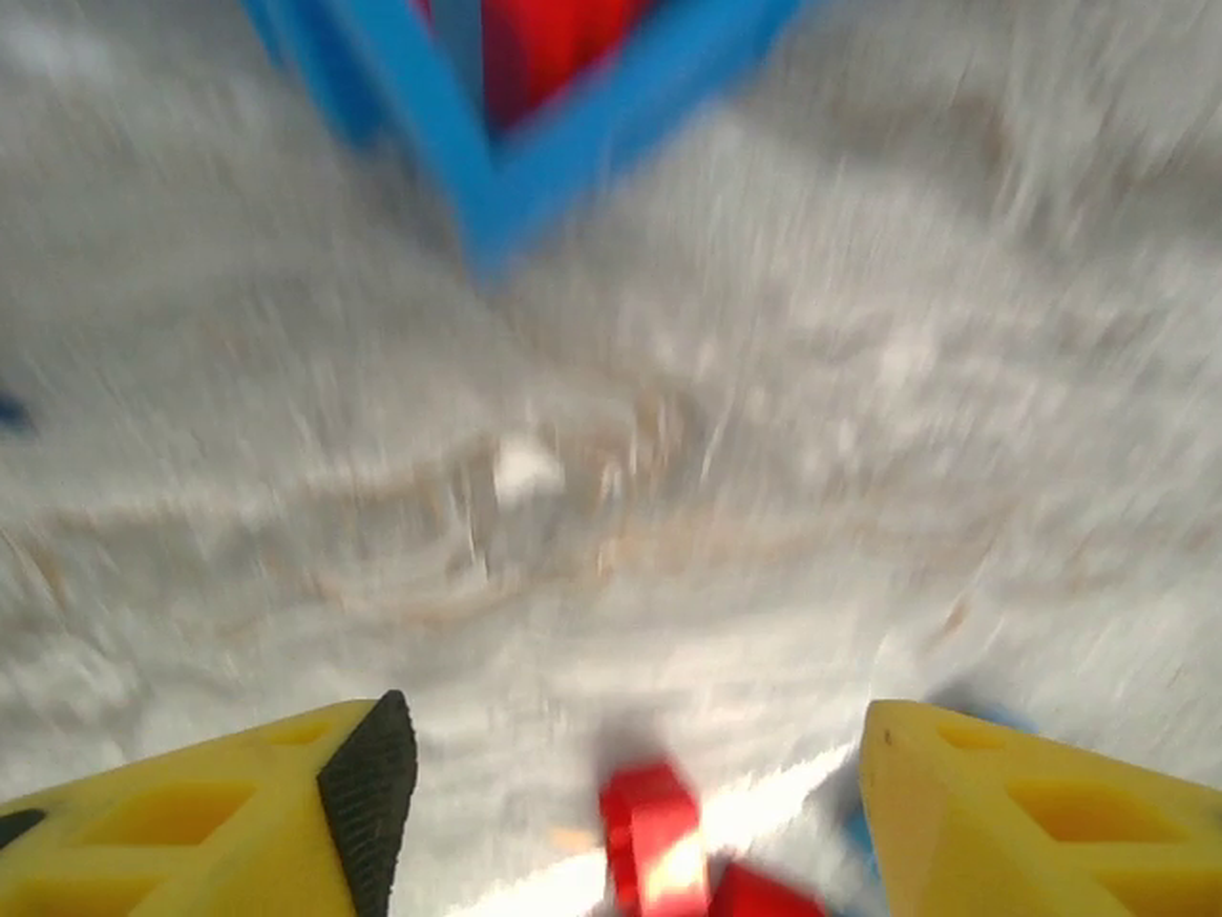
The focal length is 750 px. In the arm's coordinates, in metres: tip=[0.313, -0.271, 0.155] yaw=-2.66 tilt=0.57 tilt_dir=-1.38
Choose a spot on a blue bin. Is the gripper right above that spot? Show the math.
Blue bin: pixel (371, 65)
Going straight down, the gripper lands at: (550, 618)
Error right in the picture ≈ -0.040 m
Error up in the picture ≈ 0.110 m
Picture right, in the arm's axes = (cos(yaw), sin(yaw)) = (cos(-2.66), sin(-2.66)) = (-0.886, -0.463)
Picture up, in the arm's axes = (-sin(yaw), cos(yaw)) = (0.463, -0.886)
Move = error right × picture right + error up × picture up = -0.040 × (-0.886, -0.463) + 0.110 × (0.463, -0.886) = (0.086, -0.079) m
New position = tip + move = (0.313, -0.271) + (0.086, -0.079) = (0.399, -0.350) m
Length of the move = √(0.086² + (-0.079)²) = 0.117 m
Lined up (within 0.02 m)? 0.117 ≥ 0.02, so no
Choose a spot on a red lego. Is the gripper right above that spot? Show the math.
Red lego: pixel (652, 812)
Going straight down, the gripper lands at: (550, 618)
Error right in the picture ≈ 0.027 m
Error up in the picture ≈ -0.051 m
Picture right, in the arm's axes = (cos(yaw), sin(yaw)) = (cos(-2.66), sin(-2.66)) = (-0.886, -0.463)
Picture up, in the arm's axes = (-sin(yaw), cos(yaw)) = (0.463, -0.886)
Move = error right × picture right + error up × picture up = 0.027 × (-0.886, -0.463) + (-0.051) × (0.463, -0.886) = (-0.048, 0.033) m
New position = tip + move = (0.313, -0.271) + (-0.048, 0.033) = (0.265, -0.238) m
Length of the move = √((-0.048)² + 0.033²) = 0.058 m
Lined up (within 0.02 m)? 0.058 ≥ 0.02, so no
